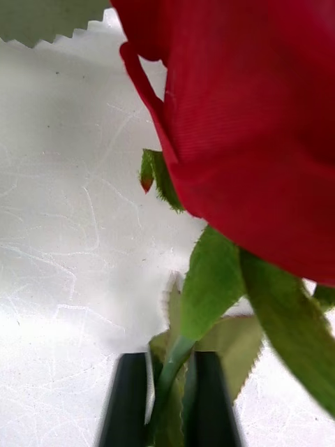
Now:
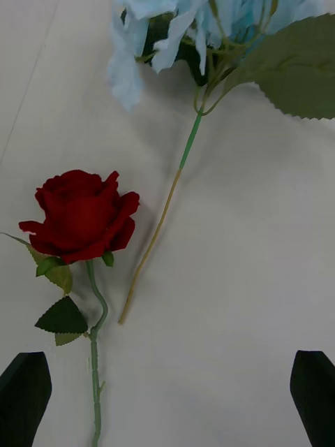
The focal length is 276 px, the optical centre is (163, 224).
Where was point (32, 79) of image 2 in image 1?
out of view
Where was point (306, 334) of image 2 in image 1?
out of view
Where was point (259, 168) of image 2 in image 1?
[32, 199]
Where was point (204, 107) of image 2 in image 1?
out of view
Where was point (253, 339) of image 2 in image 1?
out of view
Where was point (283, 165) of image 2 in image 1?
[76, 177]
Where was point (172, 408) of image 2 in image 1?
out of view
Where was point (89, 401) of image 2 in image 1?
out of view
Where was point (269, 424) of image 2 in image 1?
out of view
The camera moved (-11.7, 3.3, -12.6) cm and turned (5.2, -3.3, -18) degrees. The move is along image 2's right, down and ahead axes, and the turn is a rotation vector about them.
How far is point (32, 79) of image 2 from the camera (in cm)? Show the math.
Same point in image 1: out of view, so can't triangulate
Depth ≈ 26.1 cm
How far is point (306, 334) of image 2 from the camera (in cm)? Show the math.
Same point in image 1: out of view, so can't triangulate
Depth ≈ 23.0 cm
